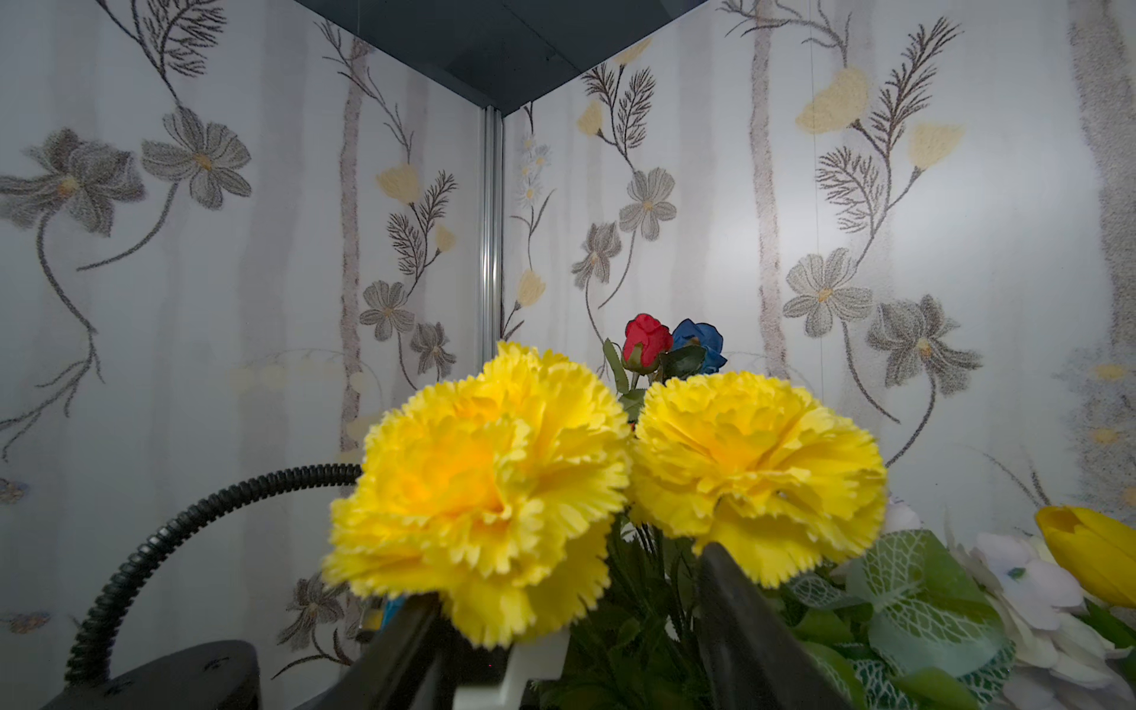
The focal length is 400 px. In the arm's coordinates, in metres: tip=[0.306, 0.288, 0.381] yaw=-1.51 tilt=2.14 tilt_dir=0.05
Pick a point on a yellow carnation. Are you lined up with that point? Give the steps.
Yellow carnation: at (510, 541)
Where the gripper would land if lowered straight down: (578, 573)
Offset right in the picture: about -0.012 m
Offset up in the picture: about -0.022 m (as if seen from straight overhead; perspective puts the point's pixel above the landing spot)
Picture right, in the arm's axes = (cos(yaw), sin(yaw)) = (cos(-1.51), sin(-1.51)) = (0.061, -0.998)
Picture up, in the arm's axes = (-sin(yaw), cos(yaw)) = (0.998, 0.061)
Move = offset right * picture right + offset up * picture up = -0.012 * (0.061, -0.998) + (-0.022) * (0.998, 0.061) = (-0.023, 0.011) m
Target = tip + move = (0.306, 0.288) + (-0.023, 0.011) = (0.283, 0.299) m
Distance to move = sqrt((-0.023)^2 + 0.011^2) = 0.025 m
Lined up (within 0.02 m)? 0.025 >= 0.02, so no
